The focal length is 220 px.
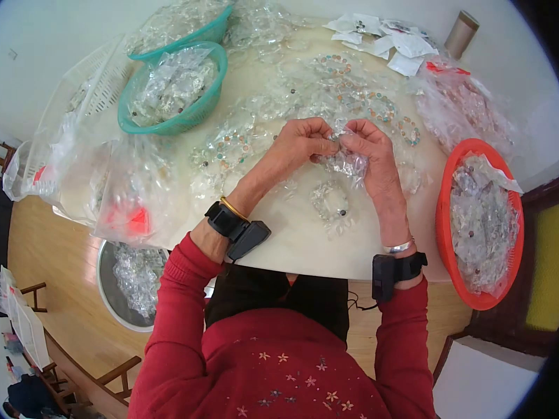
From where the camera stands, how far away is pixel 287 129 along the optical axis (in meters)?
0.276

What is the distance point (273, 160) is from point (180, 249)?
183 millimetres

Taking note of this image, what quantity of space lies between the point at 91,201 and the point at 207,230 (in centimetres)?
32.7

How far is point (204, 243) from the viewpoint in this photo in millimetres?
285

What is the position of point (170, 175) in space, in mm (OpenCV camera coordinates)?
(-204, -66, 363)

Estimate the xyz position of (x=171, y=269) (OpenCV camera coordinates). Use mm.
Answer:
(-156, 89, 276)

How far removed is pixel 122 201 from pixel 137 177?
0.059 meters

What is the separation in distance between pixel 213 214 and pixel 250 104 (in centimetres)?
23.0

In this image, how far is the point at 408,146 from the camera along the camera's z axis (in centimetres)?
34.7

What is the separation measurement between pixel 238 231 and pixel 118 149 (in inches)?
10.54

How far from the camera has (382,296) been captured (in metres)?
0.270

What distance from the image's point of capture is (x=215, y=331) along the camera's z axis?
1.161 feet

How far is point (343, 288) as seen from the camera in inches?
21.82

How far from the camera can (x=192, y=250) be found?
0.278m

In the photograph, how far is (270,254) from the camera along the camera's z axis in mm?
340

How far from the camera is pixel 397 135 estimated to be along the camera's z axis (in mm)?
349

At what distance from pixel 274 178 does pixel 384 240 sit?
190mm

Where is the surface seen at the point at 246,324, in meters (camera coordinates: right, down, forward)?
(-0.057, 0.214, 0.355)
